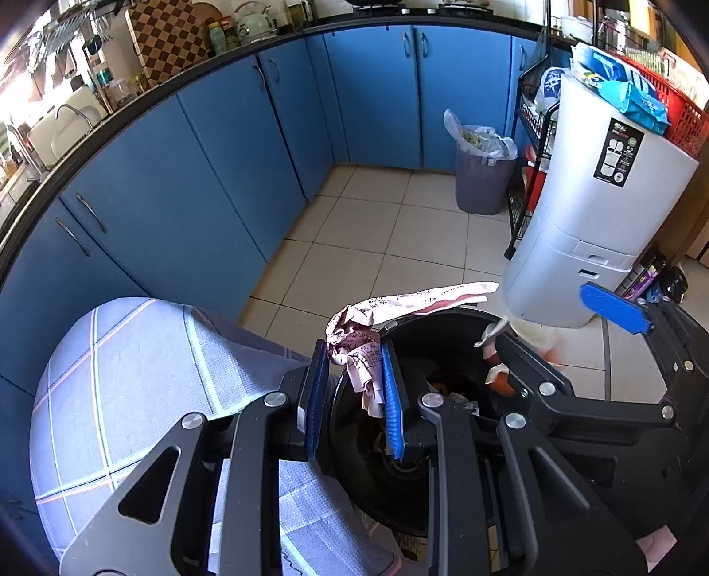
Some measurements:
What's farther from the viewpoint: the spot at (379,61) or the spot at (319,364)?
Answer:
My answer is the spot at (379,61).
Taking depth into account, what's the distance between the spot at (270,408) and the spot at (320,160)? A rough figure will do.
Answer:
My estimate is 51 inches.
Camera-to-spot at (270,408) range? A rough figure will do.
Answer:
3 inches.
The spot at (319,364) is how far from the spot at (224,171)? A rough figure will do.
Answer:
Around 31 inches, point to point.
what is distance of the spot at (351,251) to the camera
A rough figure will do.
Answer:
Somewhere near 41 inches.
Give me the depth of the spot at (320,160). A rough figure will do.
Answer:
48 inches.
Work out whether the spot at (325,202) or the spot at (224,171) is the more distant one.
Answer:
The spot at (325,202), I'd say.
